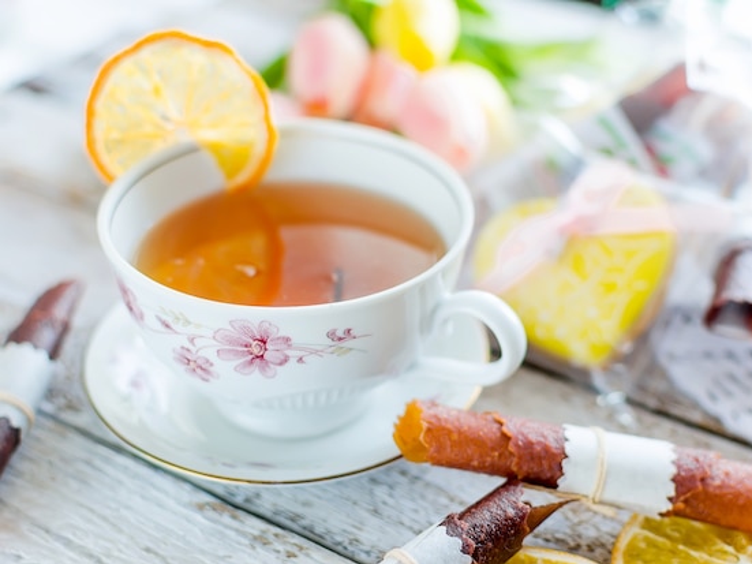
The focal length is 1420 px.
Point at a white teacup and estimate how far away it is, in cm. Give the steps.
Position in the image: (320, 328)
Edge pixels: (115, 271), (512, 312)
Apparent size = √((512 − 115)² + (312 − 271)²) = 399 px
Actual size ≈ 10.1 cm
Depth = focal length × actual size ÷ apparent size = 1420 × 10.1 ÷ 399 = 35.9 cm
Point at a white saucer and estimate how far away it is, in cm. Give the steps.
Position in the image: (236, 448)
Edge pixels: (94, 407), (471, 404)
Apparent size = √((471 − 94)² + (407 − 404)²) = 377 px
Actual size ≈ 9.8 cm
Depth = focal length × actual size ÷ apparent size = 1420 × 9.8 ÷ 377 = 36.9 cm
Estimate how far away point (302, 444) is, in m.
0.369
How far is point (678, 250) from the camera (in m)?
0.431
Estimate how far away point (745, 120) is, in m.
0.470
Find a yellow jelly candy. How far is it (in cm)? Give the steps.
Position in the image: (586, 283)
Edge pixels: (475, 277), (668, 276)
Apparent size = √((668 − 475)² + (277 − 276)²) = 193 px
Actual size ≈ 5.8 cm
Depth = focal length × actual size ÷ apparent size = 1420 × 5.8 ÷ 193 = 42.7 cm
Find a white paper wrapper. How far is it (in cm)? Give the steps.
Position in the image: (618, 469)
Edge pixels: (565, 452), (674, 486)
Apparent size = √((674 − 565)² + (486 − 452)²) = 114 px
Actual size ≈ 2.8 cm
Depth = focal length × actual size ÷ apparent size = 1420 × 2.8 ÷ 114 = 34.9 cm
